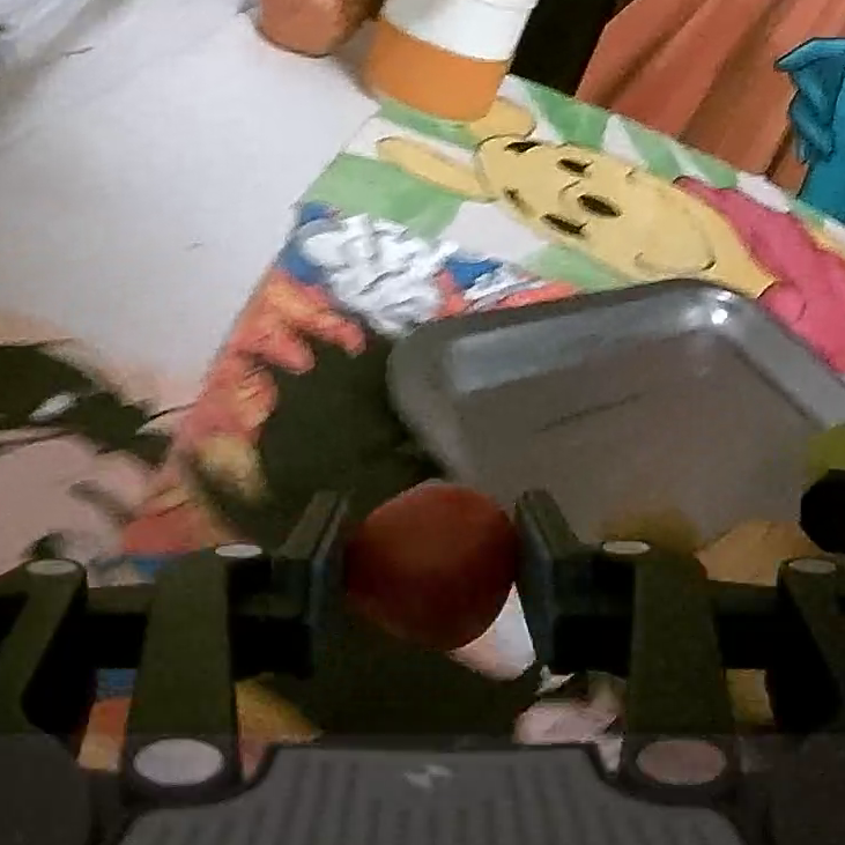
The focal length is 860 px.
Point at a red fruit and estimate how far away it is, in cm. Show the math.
Pixel: (431, 565)
Endpoints: (400, 636), (459, 487)
Span in the image = sqrt((459 - 400)^2 + (636 - 487)^2) = 160 px
True span: about 3.0 cm
Depth = focal length * true span / span in the image = 860 * 3.0 / 160 = 16.1 cm
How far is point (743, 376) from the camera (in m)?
0.347
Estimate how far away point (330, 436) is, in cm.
24.4
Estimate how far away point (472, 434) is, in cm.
26.5
